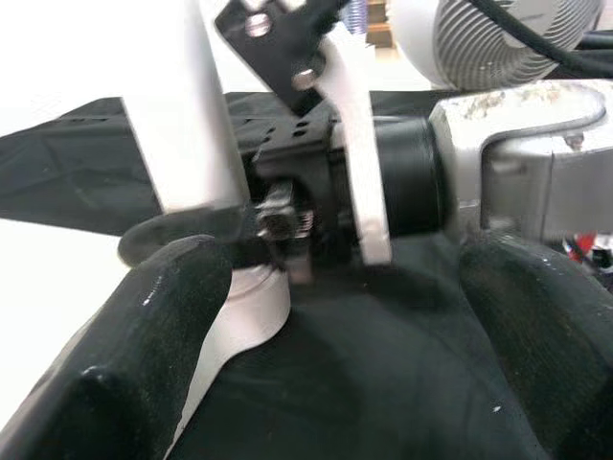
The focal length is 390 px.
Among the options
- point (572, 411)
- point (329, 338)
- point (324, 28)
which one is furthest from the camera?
point (329, 338)

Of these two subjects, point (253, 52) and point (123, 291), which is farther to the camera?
point (253, 52)

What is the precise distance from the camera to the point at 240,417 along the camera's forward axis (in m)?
0.164

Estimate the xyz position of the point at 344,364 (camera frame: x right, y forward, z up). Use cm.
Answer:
(1.6, 17.4, -6.0)

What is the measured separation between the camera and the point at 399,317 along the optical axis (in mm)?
190

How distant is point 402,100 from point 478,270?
1.206ft

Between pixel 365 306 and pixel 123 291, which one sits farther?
pixel 365 306

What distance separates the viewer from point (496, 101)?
12.2 cm

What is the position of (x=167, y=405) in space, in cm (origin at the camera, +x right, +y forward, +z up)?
(-2.4, 6.6, -3.0)

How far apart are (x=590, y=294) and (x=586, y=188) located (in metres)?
0.066

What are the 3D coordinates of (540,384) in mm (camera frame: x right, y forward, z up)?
(40, 67, -27)

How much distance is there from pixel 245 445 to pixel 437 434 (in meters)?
0.074

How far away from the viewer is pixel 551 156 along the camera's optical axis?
11.1cm

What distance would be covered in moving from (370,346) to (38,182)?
34.0 centimetres

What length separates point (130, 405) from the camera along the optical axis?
0.058 meters

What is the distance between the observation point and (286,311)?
0.197 m

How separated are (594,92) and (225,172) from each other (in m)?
0.125

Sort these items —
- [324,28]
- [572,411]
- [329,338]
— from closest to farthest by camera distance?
1. [572,411]
2. [324,28]
3. [329,338]

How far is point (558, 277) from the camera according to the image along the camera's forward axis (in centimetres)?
6.8

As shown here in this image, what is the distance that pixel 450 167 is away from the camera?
123mm

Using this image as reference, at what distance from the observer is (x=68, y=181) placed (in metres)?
0.348
